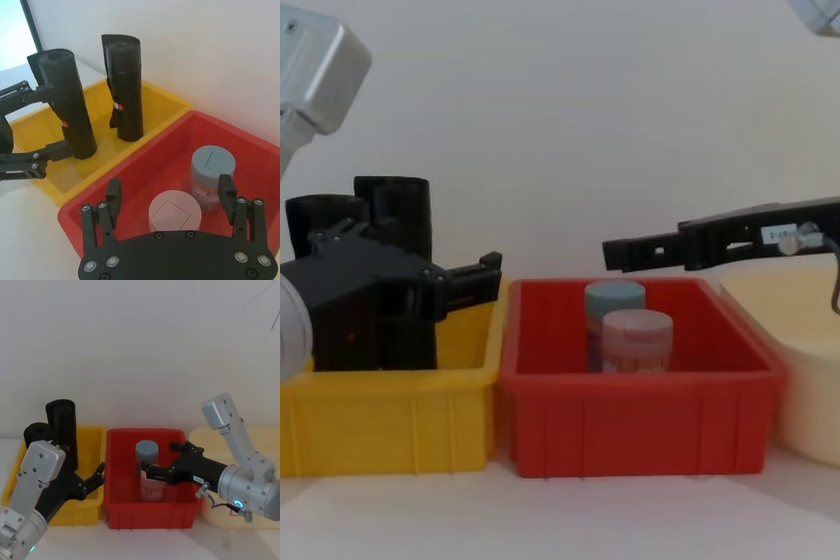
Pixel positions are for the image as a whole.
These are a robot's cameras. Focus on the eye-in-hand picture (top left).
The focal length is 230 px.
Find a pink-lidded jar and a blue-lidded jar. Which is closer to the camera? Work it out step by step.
Pink-lidded jar: at (174, 212), depth ~ 20.9 cm
Blue-lidded jar: at (212, 168), depth ~ 24.8 cm
Compare the depths: 20.9 < 24.8
Closer to the camera: pink-lidded jar
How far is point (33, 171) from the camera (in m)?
0.18
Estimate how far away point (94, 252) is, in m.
0.11
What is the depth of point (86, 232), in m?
0.13
